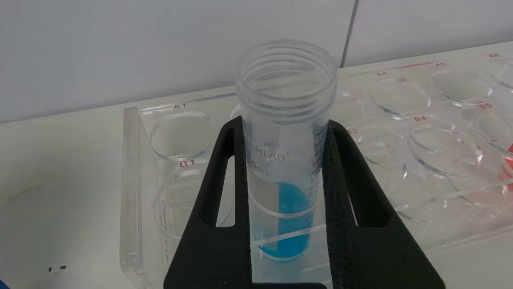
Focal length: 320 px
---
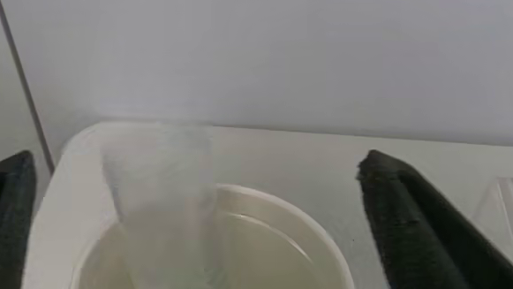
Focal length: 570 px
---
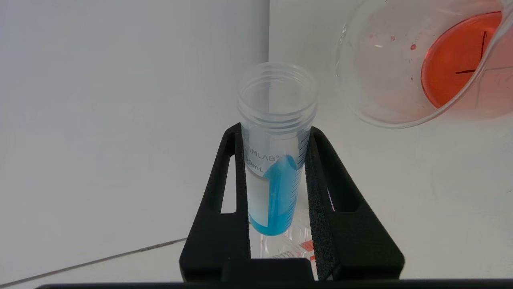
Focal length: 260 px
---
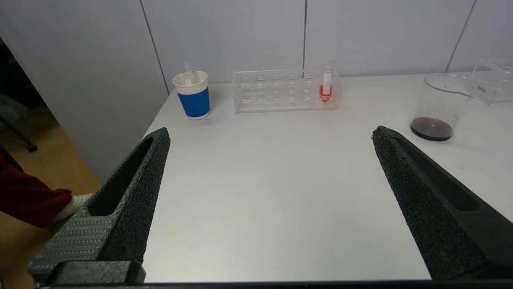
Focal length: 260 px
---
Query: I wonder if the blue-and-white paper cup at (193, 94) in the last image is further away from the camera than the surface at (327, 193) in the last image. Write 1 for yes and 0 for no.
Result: 1
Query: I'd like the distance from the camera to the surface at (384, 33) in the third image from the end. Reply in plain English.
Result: The camera is 11.8 inches from the surface at (384, 33) in the third image from the end.
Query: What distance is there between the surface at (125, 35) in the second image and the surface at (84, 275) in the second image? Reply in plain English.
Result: Roughly 6.6 inches in a straight line.
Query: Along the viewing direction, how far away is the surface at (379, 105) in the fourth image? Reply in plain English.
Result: Estimated at 23.7 inches.
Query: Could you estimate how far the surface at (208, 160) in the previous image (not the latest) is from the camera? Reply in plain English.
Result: Its depth is about 15.0 inches.
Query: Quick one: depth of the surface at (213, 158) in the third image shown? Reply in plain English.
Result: Looks like 15.2 inches.
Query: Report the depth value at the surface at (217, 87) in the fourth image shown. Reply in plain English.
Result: About 29.2 inches.
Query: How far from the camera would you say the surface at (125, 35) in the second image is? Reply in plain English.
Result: Estimated at 12.0 inches.
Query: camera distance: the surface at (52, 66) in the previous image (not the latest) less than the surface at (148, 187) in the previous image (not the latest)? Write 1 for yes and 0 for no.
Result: 1
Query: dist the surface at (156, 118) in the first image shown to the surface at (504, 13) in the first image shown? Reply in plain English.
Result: Somewhere around 13.9 inches.
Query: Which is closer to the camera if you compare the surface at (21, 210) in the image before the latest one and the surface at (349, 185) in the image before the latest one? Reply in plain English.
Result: the surface at (349, 185) in the image before the latest one
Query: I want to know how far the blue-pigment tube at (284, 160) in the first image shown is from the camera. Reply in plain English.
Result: Somewhere near 4.6 inches.
